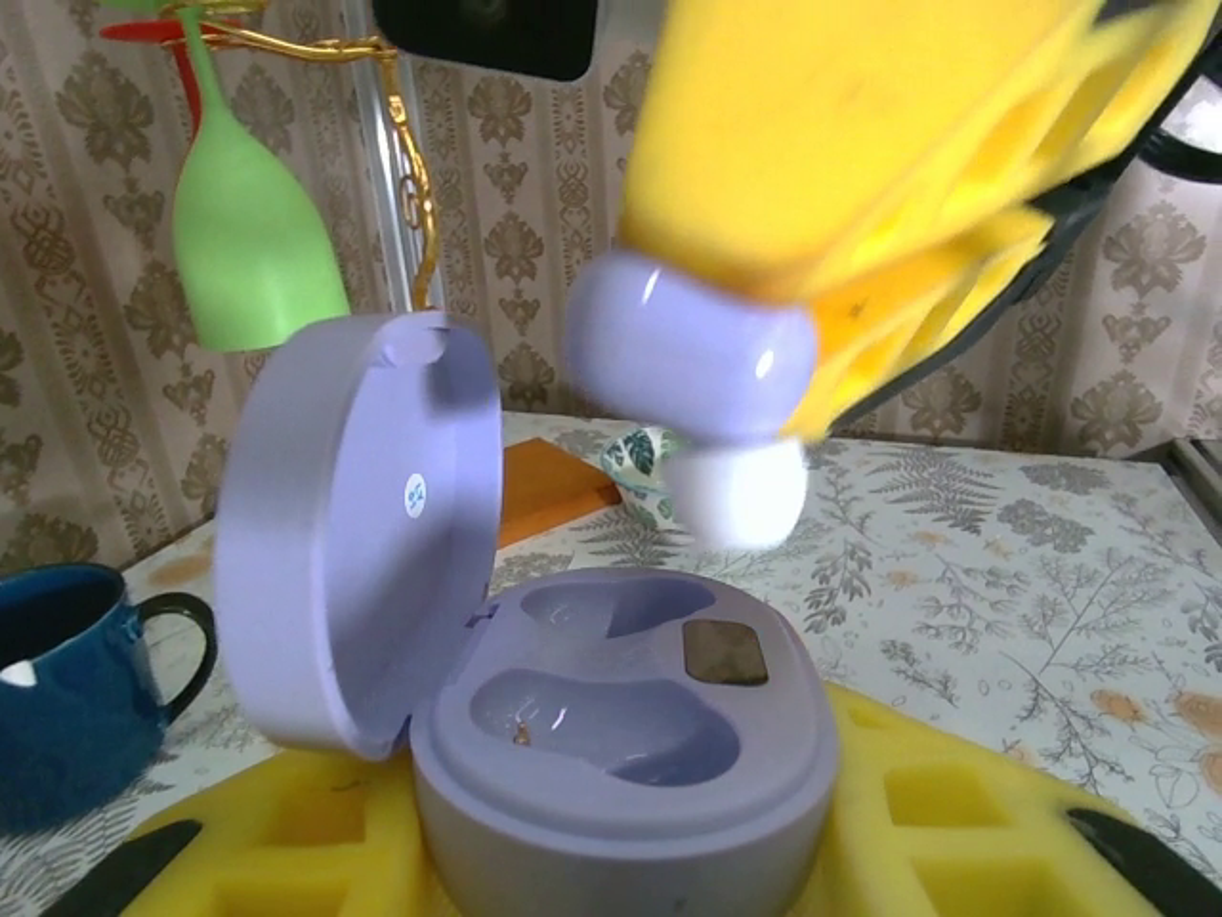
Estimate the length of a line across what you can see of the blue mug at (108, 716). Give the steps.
Actual size ≈ 10.4 cm
Endpoints: (108, 568), (108, 801)
Apparent size = 801 − 568 = 233 px
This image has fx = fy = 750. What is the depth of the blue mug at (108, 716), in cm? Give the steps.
Depth = focal length × actual size ÷ apparent size = 750 × 10.4 ÷ 233 = 33.5 cm
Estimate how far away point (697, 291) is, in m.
0.057
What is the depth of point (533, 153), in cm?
72.1
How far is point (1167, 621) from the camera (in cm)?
40.9
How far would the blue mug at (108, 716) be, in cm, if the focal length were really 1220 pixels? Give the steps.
Depth = focal length × actual size ÷ apparent size = 1220 × 10.4 ÷ 233 = 54.5 cm
